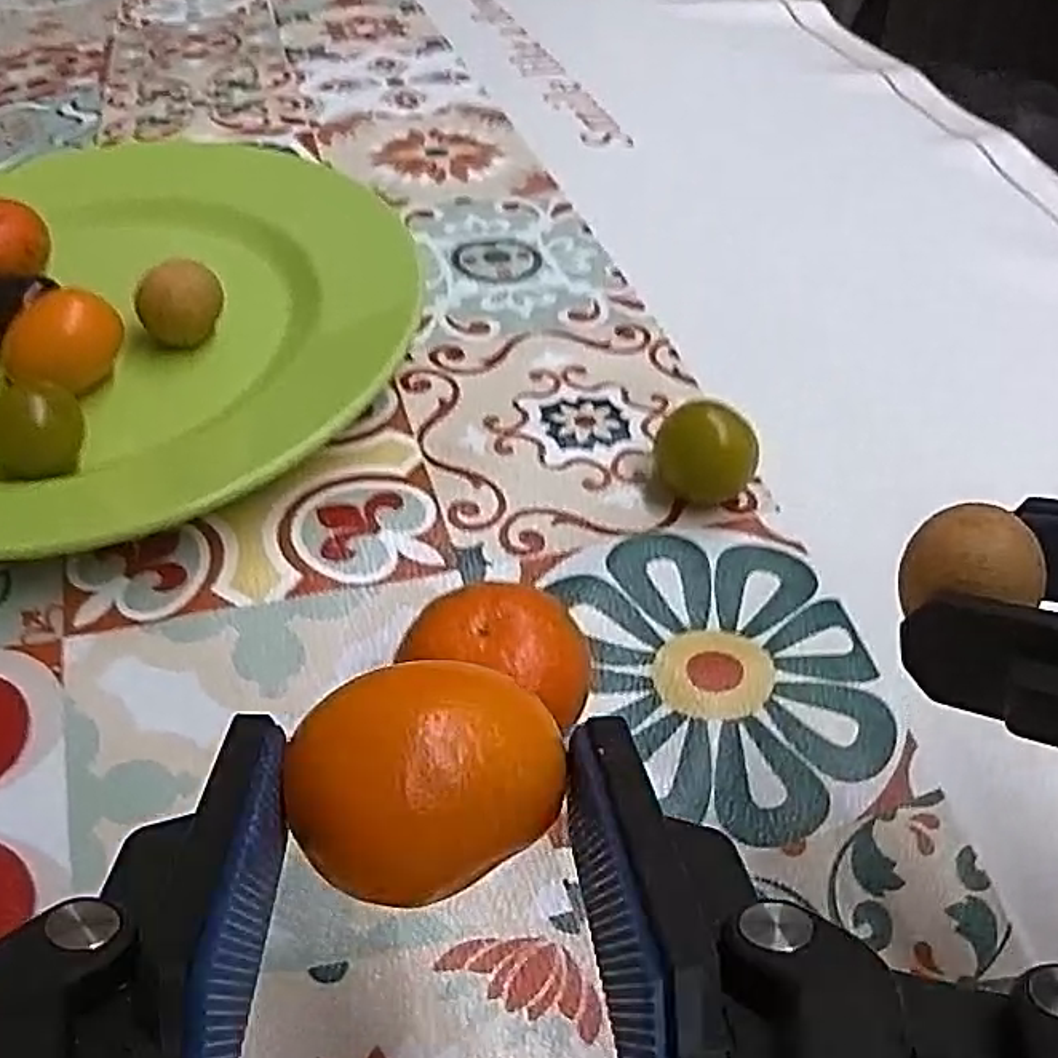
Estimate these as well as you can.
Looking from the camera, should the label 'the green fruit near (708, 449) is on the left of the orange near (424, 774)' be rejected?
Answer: yes
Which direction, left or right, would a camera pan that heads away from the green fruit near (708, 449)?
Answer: left
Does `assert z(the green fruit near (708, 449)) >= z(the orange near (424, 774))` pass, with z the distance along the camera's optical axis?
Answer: yes
